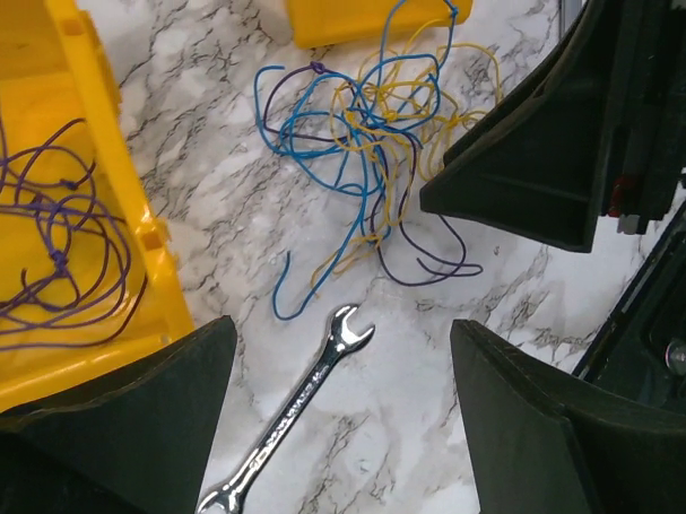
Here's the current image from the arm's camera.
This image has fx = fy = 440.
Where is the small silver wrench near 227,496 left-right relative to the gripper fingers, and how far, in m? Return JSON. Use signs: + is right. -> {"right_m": -0.07}
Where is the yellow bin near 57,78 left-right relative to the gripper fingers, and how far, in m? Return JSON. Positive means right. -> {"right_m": -0.16}
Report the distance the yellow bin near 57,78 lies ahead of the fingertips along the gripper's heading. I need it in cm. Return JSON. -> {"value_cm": 15}
